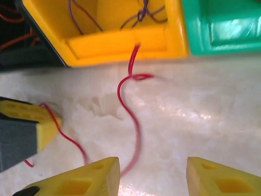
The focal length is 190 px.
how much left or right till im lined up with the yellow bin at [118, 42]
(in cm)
left by 2.8 centimeters
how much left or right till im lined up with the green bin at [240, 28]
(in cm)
right by 5.7 centimeters
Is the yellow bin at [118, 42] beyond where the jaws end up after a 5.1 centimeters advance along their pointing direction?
yes
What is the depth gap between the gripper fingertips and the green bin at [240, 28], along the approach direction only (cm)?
6.2 centimeters
